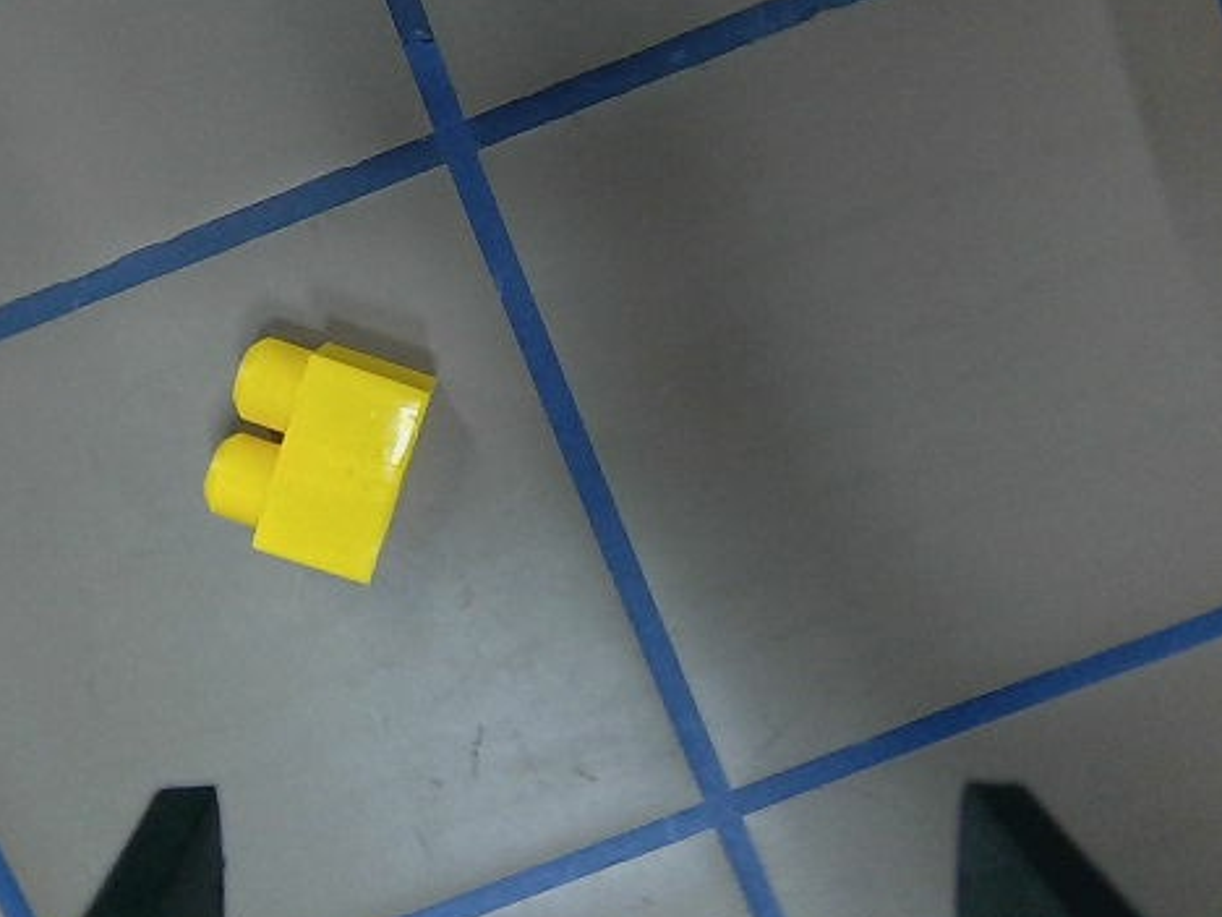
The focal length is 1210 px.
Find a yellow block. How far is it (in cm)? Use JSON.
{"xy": [327, 461], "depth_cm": 36.2}
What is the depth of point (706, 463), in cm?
39.6
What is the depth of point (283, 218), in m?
0.383
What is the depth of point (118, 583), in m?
0.402
